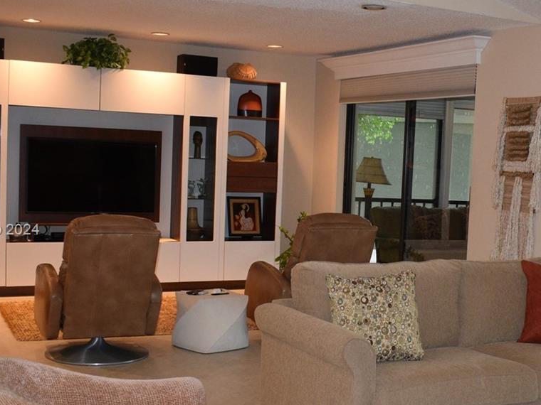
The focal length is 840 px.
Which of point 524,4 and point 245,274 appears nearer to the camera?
point 524,4

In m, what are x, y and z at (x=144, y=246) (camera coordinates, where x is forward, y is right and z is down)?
(5.38, -0.77, 0.27)

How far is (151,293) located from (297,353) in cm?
196

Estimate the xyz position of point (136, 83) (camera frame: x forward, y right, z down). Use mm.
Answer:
(8319, -1257, -1131)

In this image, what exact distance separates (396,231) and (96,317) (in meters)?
3.60

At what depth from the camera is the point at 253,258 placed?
8826 mm

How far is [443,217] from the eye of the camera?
7486 mm

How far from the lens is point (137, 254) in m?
5.36

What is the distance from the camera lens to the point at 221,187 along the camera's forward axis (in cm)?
854

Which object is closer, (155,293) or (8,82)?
(155,293)

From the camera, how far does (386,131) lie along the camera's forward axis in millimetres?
8285

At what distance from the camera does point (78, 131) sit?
8.52 meters

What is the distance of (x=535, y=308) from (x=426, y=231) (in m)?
3.38

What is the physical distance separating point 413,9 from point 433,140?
6.93 feet

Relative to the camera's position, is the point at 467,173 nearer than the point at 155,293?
No

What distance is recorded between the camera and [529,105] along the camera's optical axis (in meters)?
6.09

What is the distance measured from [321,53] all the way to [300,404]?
580 centimetres

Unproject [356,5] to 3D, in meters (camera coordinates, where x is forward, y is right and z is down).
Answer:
(5.74, 0.58, -1.34)

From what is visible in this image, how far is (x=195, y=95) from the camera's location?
8.48 metres

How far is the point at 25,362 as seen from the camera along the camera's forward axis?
2.34 metres

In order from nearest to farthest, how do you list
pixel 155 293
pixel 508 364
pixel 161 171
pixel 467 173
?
pixel 508 364
pixel 155 293
pixel 467 173
pixel 161 171

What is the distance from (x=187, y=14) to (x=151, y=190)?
7.92 feet

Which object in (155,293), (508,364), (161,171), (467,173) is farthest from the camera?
(161,171)
